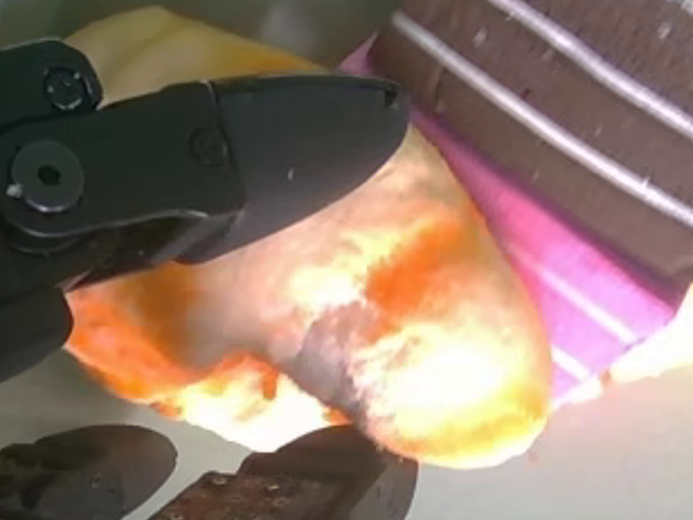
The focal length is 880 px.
Estimate how far from the lens point [158, 147] is. Round it. Use a full sentence.
The depth of point [158, 147] is 0.09m.

ok so point [534, 165] and point [433, 514], which one is further away from the camera in this shot
Use a full sentence.
Of point [534, 165] and point [433, 514], the more distant from the viewpoint is point [433, 514].

Give the 3D distance separating point [433, 514] and point [552, 118]. Round it. Use a full sentence.
Taking depth into account, point [433, 514] and point [552, 118] are 0.12m apart.

How far is point [520, 264] from me, looking through this camera? Round it. Use a full sentence.
The camera depth at point [520, 264] is 0.14m.

Depth comparison between point [552, 118] and point [214, 127]: which is farther? Use a full sentence.
Depth comparison of point [552, 118] and point [214, 127]: the farther is point [552, 118].

How far does the camera sit from point [572, 221]? Round it. Use a full sentence.
From the viewpoint of this photo, point [572, 221] is 0.14m away.

